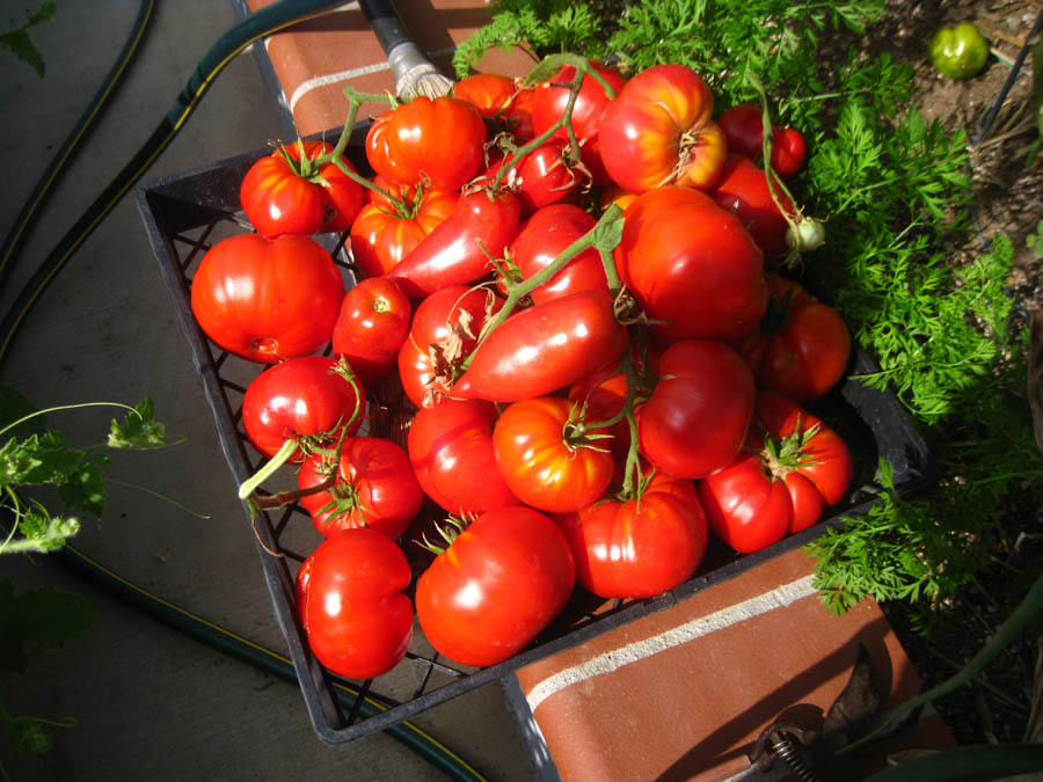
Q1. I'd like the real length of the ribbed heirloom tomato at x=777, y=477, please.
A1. 98 millimetres.

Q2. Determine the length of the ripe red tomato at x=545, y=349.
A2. 100 millimetres.

